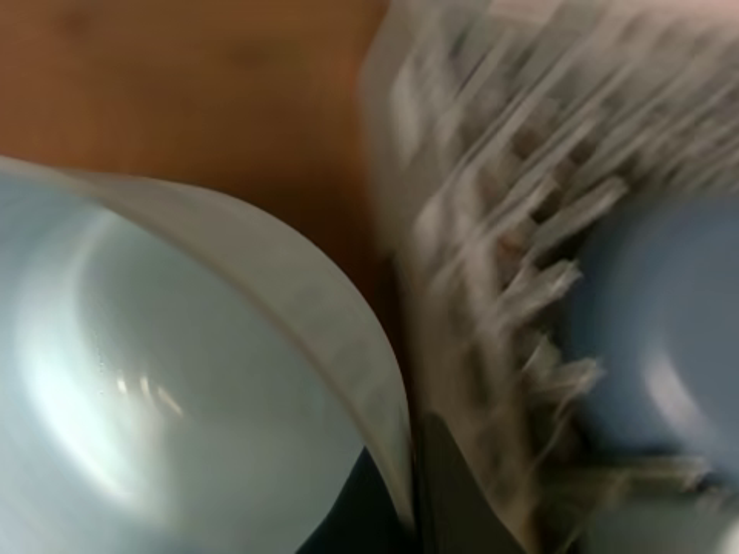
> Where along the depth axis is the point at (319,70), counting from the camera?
I'd say 38.8 centimeters.
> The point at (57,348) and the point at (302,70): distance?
roughly 30.7 centimeters
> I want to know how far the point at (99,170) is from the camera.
It's 30.6 centimeters away.
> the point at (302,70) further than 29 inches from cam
no
